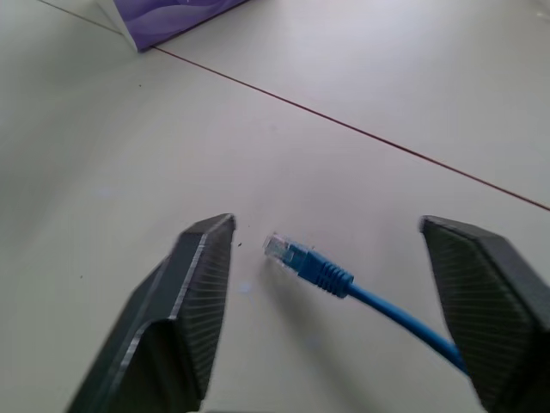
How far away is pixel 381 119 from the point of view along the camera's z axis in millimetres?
195

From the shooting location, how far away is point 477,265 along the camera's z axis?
0.232ft

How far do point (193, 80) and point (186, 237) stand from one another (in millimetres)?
178

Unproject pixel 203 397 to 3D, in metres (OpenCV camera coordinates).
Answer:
(-0.014, 0.038, 0.068)

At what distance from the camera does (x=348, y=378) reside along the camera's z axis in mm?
118

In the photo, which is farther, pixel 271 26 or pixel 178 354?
pixel 271 26

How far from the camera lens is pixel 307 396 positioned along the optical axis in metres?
0.12

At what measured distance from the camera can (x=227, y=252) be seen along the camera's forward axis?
0.295ft

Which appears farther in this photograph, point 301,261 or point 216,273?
point 301,261

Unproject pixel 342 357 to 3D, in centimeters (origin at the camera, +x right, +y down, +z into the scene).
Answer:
(2.6, 5.5, 12.3)

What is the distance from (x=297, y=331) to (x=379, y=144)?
11.0 centimetres

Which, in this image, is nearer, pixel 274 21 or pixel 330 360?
pixel 330 360

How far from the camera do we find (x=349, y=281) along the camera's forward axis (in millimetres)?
125

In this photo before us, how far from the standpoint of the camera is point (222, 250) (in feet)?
0.28

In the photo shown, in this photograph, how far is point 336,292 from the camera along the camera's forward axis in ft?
0.41

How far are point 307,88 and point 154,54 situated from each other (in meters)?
0.12

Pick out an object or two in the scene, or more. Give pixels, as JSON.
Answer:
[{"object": "blue Ethernet cable", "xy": [313, 268]}]

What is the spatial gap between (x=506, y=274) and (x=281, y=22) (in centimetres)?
24.4
